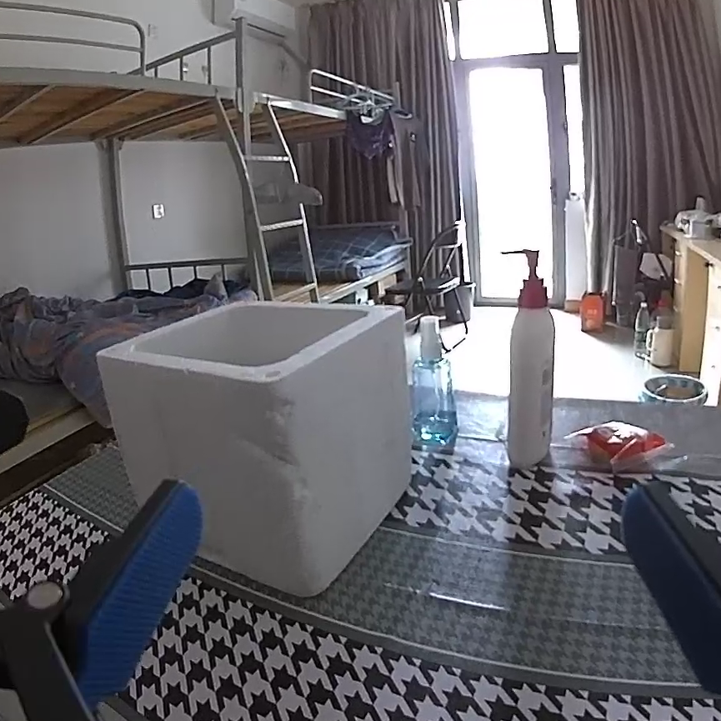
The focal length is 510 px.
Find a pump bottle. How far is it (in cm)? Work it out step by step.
Location: (529, 381)
Edge pixels: (528, 469), (536, 251)
Size in the image = √((536 − 528)² + (469 − 251)²) = 218 px
Physical size ≈ 19.9 cm
Distance = focal length × physical size ÷ size in the image = 510 × 19.9 ÷ 218 = 46.6 cm
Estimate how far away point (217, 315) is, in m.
0.433
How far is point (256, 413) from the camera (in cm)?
27.0
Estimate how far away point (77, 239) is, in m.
2.225
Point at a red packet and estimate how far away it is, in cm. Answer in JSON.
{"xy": [619, 443], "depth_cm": 44.1}
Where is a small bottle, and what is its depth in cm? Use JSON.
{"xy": [433, 393], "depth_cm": 51.5}
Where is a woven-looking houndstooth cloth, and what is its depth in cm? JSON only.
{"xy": [436, 714], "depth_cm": 21.9}
